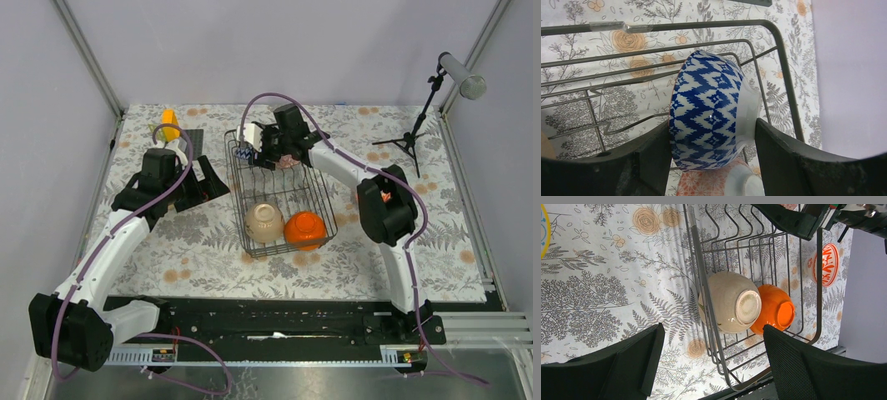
Prompt: From the camera, how far is the pink speckled bowl at column 704, row 185 (centimeters)? Leave out the unit.
Response: 16.8

Prompt: lateral delta fingertips to the pink speckled bowl at column 704, row 185
I need it in centimeters. Leave out the unit. Use signs: + is left.
Response: +1.0

